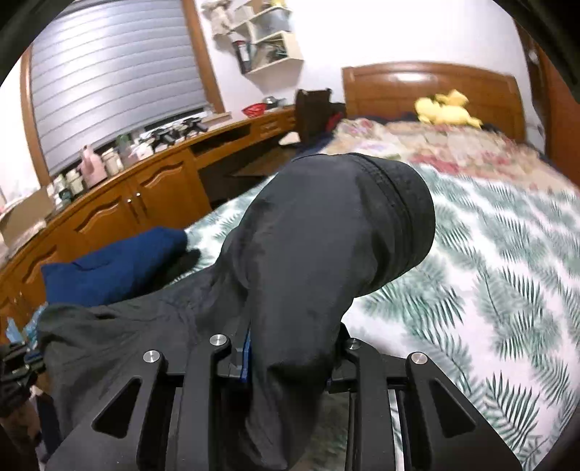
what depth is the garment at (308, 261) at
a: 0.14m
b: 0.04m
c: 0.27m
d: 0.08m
d: 0.08m
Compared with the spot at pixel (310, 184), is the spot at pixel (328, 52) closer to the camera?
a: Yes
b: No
b: No
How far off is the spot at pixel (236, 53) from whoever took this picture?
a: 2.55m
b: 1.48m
b: 1.48m
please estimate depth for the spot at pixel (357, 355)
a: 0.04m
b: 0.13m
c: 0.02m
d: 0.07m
d: 0.07m
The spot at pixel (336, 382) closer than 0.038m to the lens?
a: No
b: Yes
a: No
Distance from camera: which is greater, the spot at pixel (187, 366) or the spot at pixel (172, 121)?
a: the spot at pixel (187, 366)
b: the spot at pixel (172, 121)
b: the spot at pixel (172, 121)
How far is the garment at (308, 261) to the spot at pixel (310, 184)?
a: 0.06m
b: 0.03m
b: 0.03m
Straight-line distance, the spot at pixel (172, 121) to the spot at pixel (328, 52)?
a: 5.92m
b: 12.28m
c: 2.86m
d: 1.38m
d: 1.38m
